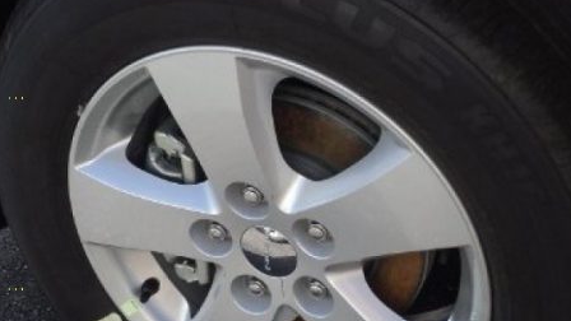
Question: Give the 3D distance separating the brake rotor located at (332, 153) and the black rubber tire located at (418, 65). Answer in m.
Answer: About 0.20 metres.

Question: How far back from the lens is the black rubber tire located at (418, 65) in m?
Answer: About 1.48 metres.

